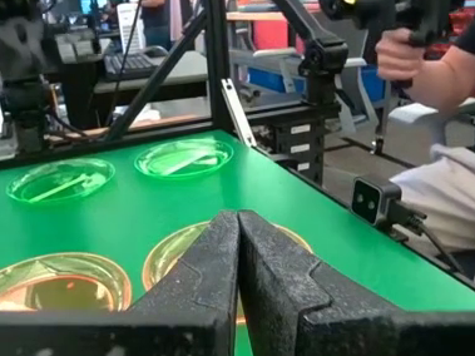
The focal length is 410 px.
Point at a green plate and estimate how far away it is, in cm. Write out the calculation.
Location: (188, 158)
Opposite edges: (135, 163), (233, 154)
Size in the image = sqrt((233 - 135)^2 + (163 - 154)^2) = 98 px
Actual size ≈ 15.9 cm
Depth = focal length * actual size / size in the image = 410 * 15.9 / 98 = 66.5 cm
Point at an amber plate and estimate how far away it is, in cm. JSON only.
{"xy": [57, 282], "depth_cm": 37.7}
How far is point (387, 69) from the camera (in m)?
0.610
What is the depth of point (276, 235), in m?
0.086
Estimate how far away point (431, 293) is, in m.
0.332
